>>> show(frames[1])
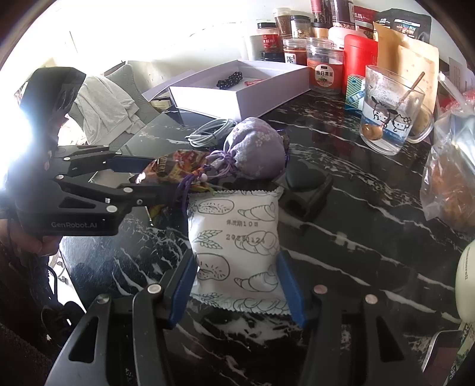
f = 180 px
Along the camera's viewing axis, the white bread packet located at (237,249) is 4.5 inches out.
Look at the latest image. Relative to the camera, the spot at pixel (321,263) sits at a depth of 5.3 inches.
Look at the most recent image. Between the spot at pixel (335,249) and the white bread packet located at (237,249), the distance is 3.5 inches.
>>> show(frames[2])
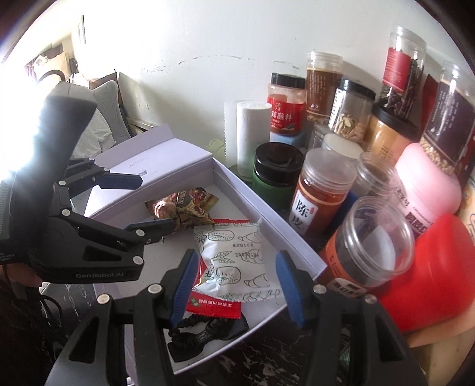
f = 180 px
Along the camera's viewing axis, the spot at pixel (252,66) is 11.9 inches out.
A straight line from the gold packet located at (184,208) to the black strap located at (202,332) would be 5.5 inches long.
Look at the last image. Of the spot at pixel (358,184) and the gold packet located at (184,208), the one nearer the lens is the spot at pixel (358,184).
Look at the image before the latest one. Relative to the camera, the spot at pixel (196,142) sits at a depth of 9.8 inches.
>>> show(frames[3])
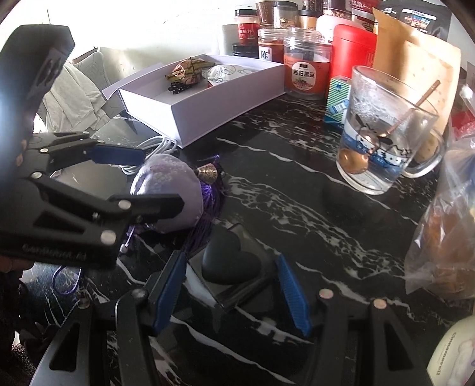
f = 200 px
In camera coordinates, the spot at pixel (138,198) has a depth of 4.2 inches.
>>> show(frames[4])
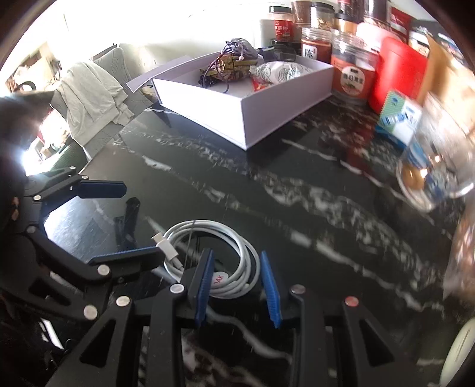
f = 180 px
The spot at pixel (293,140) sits 7.7 inches from the camera.
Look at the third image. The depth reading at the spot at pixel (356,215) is 6.3 inches.
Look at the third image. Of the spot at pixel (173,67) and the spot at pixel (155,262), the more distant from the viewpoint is the spot at pixel (173,67).
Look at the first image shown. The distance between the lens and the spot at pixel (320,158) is 8.0 inches.
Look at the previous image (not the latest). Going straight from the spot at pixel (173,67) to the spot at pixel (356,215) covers 17.3 inches.
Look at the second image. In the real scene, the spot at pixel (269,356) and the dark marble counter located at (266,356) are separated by 0.1 inches, point to point.
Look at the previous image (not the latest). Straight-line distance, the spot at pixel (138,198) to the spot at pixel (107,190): 5.5 inches.
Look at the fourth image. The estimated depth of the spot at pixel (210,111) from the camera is 7.5 inches.
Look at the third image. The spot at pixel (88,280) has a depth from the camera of 5.2 inches.
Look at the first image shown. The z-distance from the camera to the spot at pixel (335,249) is 5.4 inches.
